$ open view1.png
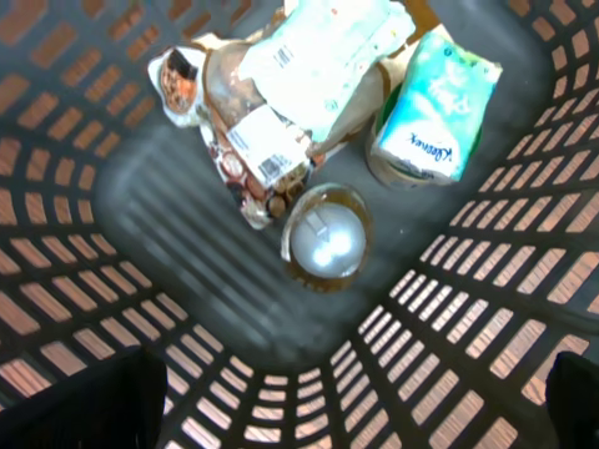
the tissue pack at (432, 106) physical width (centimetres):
5
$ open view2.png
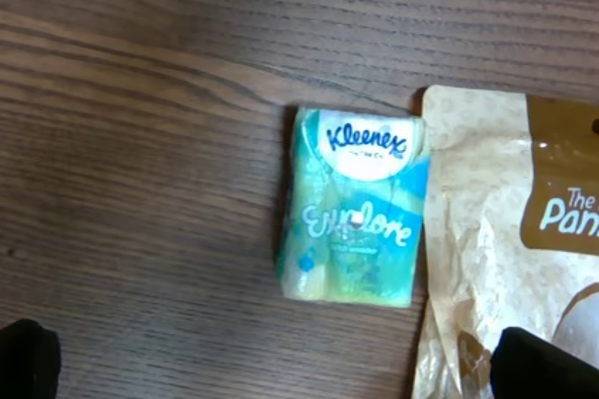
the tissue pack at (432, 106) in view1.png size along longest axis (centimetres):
8
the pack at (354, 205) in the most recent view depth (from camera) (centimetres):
17
